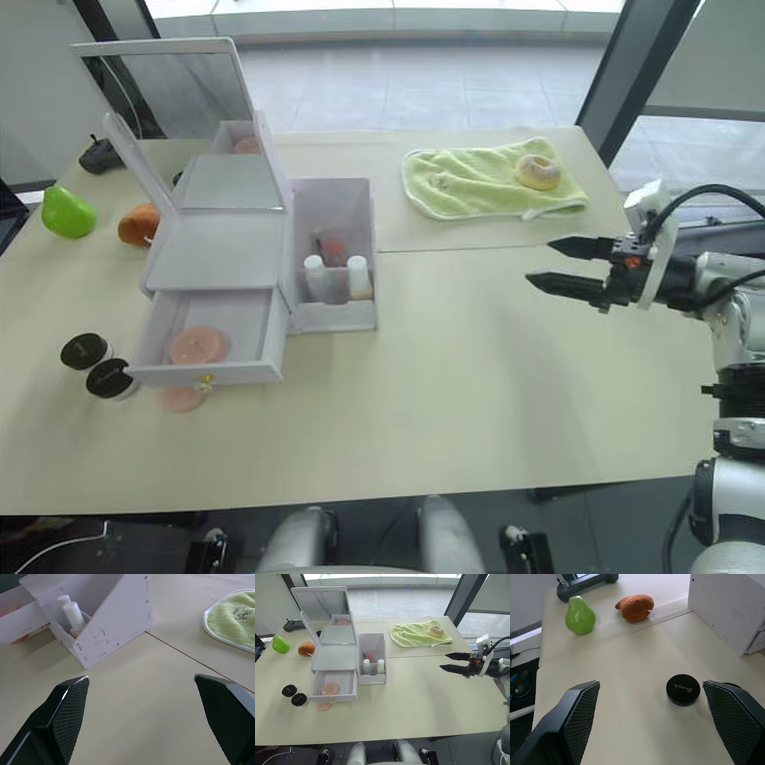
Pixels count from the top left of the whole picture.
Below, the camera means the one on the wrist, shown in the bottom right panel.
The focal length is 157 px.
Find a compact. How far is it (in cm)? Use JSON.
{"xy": [683, 689], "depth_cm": 24.5}
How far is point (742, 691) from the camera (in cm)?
7.5
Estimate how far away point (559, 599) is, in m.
0.554
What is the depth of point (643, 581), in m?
0.513
